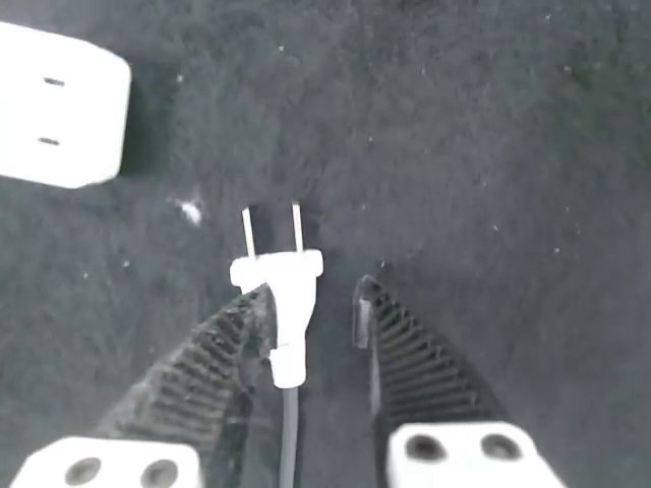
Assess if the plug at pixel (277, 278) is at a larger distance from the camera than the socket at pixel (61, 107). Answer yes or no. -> Yes.
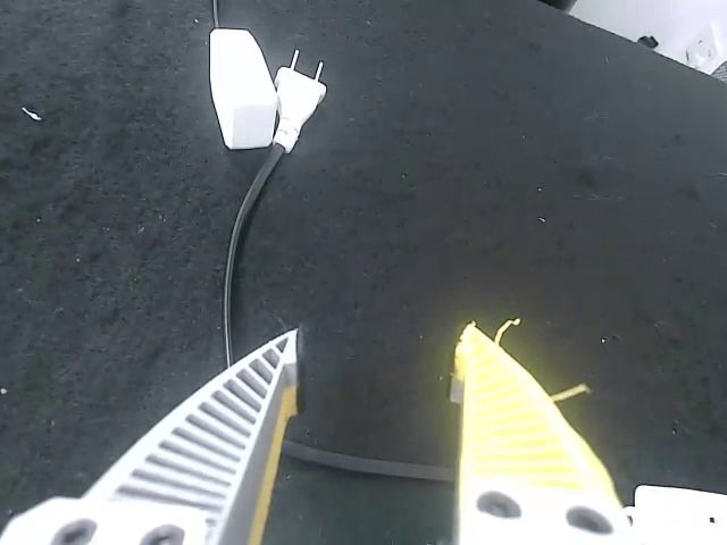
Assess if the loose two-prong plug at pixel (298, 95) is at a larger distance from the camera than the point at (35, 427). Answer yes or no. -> Yes.
